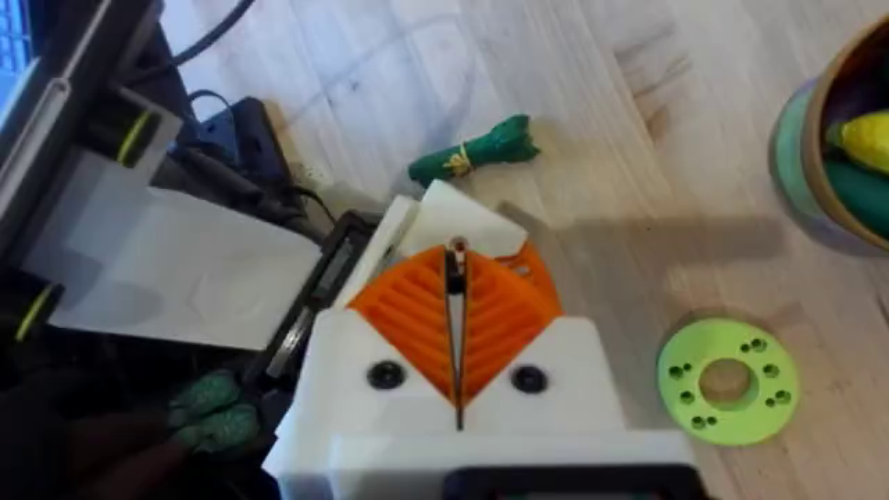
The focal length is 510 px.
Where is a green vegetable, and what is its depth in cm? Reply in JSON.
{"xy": [472, 150], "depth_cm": 39.2}
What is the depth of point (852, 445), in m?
0.35
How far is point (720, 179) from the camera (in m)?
0.37
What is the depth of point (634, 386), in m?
0.39
